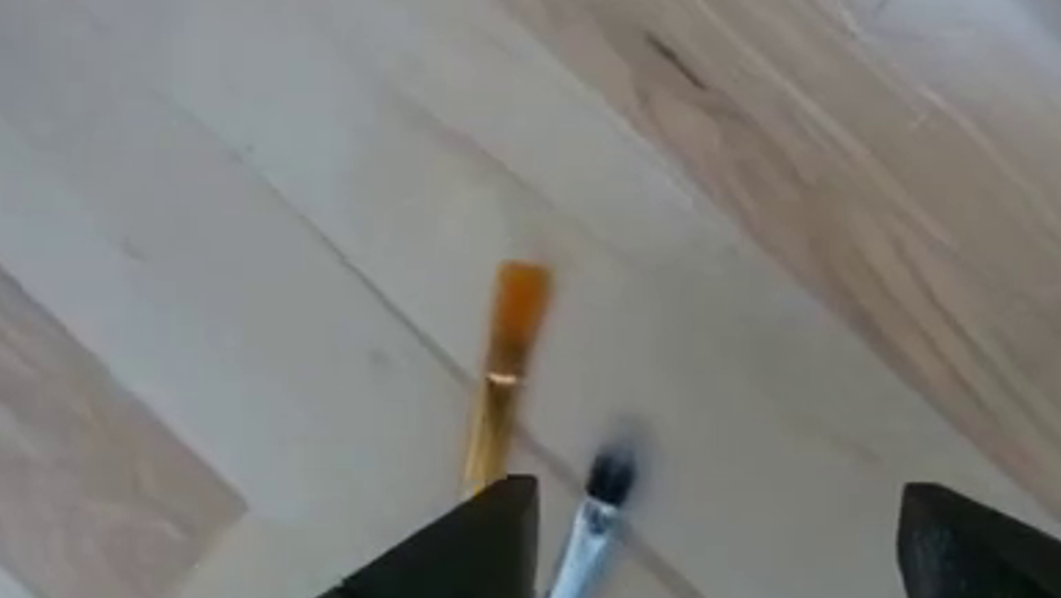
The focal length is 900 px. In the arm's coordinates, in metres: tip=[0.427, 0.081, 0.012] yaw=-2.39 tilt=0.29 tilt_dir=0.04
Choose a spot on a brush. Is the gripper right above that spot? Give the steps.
Brush: pixel (524, 285)
Spot straight below the gripper: (748, 463)
Error right in the picture ≈ -0.033 m
Error up in the picture ≈ 0.026 m
Picture right, in the arm's axes = (cos(yaw), sin(yaw)) = (cos(-2.39), sin(-2.39)) = (-0.731, -0.683)
Picture up, in the arm's axes = (-sin(yaw), cos(yaw)) = (0.683, -0.731)
Move = error right × picture right + error up × picture up = -0.033 × (-0.731, -0.683) + 0.026 × (0.683, -0.731) = (0.042, 0.004) m
Goal = tip + move = (0.427, 0.081) + (0.042, 0.004) = (0.469, 0.085) m
Length of the move = √(0.042² + 0.004²) = 0.042 m
Lined up (within 0.02 m)? 0.042 ≥ 0.02, so no
